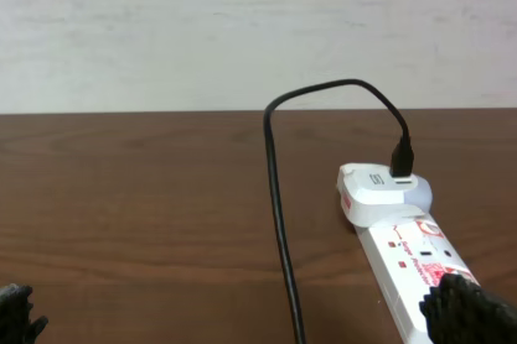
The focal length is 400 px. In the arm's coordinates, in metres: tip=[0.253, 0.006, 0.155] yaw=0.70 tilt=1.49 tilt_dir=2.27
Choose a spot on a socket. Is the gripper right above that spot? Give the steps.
Socket: at (408, 265)
Where the gripper would land: below the picture
Offset right in the picture ≈ 0.135 m
Offset up in the picture ≈ 0.160 m
Picture right, in the arm's axes = (cos(yaw), sin(yaw)) = (cos(0.70), sin(0.70)) = (0.765, 0.644)
Picture up, in the arm's axes = (-sin(yaw), cos(yaw)) = (-0.644, 0.765)
Move = offset right · picture right + offset up · picture up = 0.135 · (0.765, 0.644) + 0.160 · (-0.644, 0.765) = (0.000, 0.209) m
Goal = tip + move = (0.253, 0.006) + (0.000, 0.209) = (0.253, 0.215) m
Distance to move = √(0.000² + 0.209²) = 0.209 m
Lined up (within 0.02 m)? 0.209 ≥ 0.02, so no
